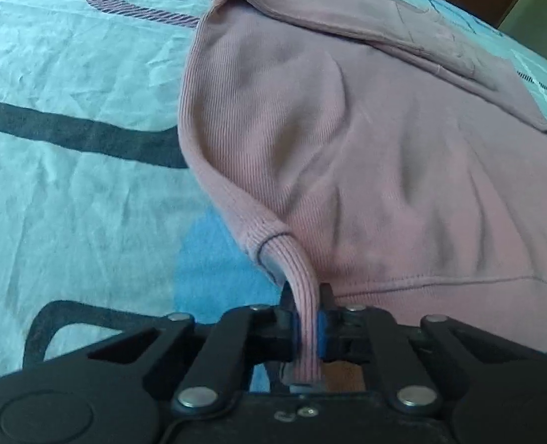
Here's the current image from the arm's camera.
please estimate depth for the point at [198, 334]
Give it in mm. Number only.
94
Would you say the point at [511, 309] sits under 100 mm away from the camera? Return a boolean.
False
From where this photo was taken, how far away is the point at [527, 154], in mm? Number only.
336
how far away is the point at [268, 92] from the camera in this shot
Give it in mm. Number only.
234
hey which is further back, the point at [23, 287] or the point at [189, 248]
point at [189, 248]
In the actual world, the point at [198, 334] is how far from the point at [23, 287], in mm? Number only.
85
